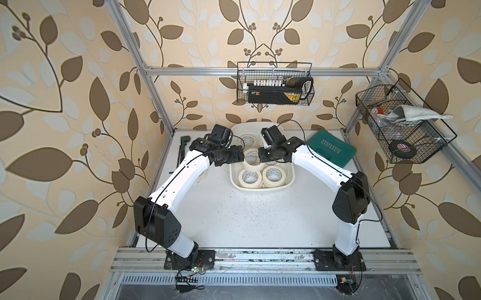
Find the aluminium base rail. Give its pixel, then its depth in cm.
(137, 258), 76.9 cm
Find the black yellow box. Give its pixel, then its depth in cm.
(292, 91), 84.7 cm
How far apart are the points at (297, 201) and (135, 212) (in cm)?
72.3
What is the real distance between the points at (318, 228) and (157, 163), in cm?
95.5
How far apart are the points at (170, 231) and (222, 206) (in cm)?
47.2
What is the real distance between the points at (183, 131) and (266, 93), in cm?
67.9
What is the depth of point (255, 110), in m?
1.150
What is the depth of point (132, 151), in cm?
87.2
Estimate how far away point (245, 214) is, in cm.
88.3
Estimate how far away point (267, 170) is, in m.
0.953
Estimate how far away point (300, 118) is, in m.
1.200
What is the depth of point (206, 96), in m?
1.075
